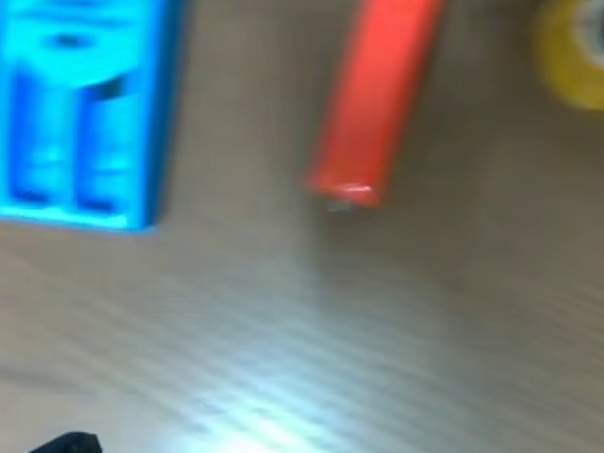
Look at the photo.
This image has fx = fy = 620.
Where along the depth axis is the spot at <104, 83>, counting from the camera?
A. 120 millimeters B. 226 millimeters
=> B. 226 millimeters
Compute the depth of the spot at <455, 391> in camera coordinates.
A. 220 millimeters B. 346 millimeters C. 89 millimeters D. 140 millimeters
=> A. 220 millimeters
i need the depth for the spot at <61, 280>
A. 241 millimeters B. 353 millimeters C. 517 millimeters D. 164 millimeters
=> A. 241 millimeters
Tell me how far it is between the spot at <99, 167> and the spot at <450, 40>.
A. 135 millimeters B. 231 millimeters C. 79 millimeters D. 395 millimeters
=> A. 135 millimeters
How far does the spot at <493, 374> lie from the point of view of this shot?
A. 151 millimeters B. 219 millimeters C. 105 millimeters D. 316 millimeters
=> B. 219 millimeters
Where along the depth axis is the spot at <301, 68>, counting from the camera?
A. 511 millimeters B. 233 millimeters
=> B. 233 millimeters
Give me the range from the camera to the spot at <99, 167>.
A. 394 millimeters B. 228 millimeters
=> B. 228 millimeters
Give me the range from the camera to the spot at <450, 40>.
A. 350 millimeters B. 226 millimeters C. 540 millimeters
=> B. 226 millimeters
